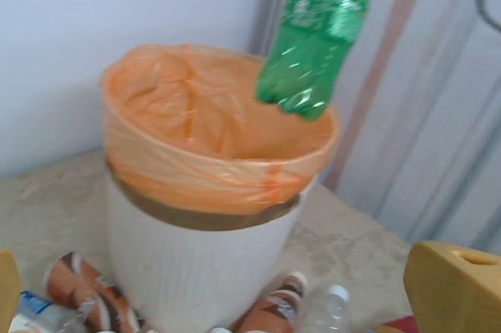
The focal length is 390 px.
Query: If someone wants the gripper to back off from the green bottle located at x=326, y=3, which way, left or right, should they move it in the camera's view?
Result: left
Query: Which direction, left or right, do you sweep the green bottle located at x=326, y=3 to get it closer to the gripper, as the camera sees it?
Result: left
